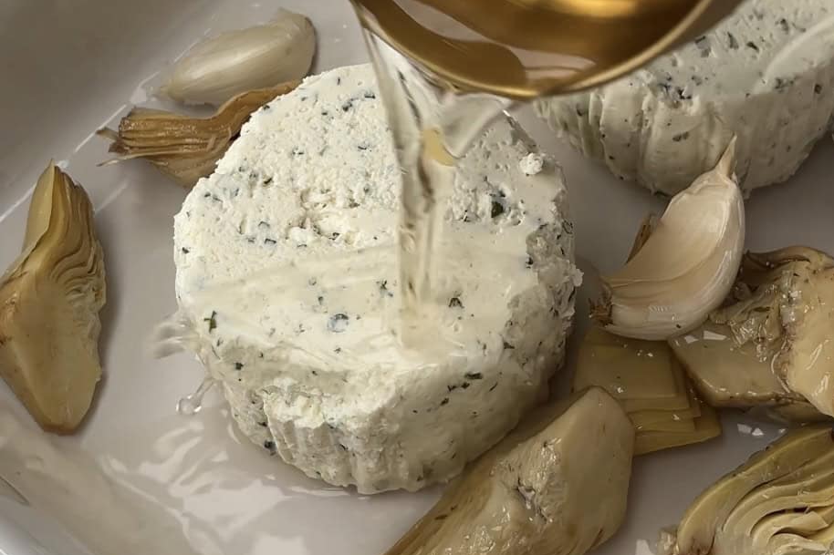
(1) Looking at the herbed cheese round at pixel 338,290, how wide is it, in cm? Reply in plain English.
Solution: From the image, the width of the herbed cheese round at pixel 338,290 is estimated at 7.3 cm.
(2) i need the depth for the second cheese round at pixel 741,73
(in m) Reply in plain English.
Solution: In camera coordinates, the second cheese round at pixel 741,73 has a depth of 0.429 m.
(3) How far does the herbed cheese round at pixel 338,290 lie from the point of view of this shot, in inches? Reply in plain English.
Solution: The herbed cheese round at pixel 338,290 lies at roughly 16.1 in from the camera.
